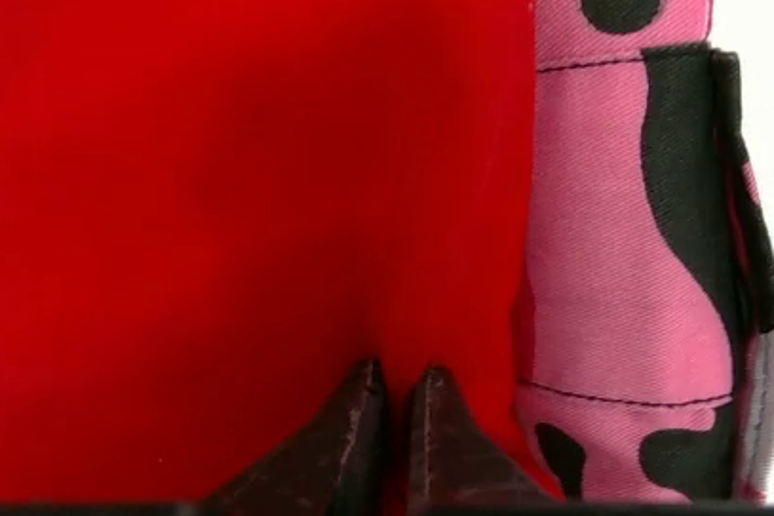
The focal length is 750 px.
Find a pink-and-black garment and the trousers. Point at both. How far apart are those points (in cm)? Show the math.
Pink-and-black garment: pixel (619, 273), depth ≈ 13.8 cm
Trousers: pixel (181, 120), depth ≈ 13.8 cm
Difference across the image ≈ 8.6 cm
Depth difference = 13.8 − 13.8 = 0.0 cm
Straight-line distance = √(difference across the image² + depth difference²) = √(8.6² + 0.0²) = 8.6 cm
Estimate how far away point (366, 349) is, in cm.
14.0
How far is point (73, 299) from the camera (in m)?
0.146
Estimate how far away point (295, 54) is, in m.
0.133
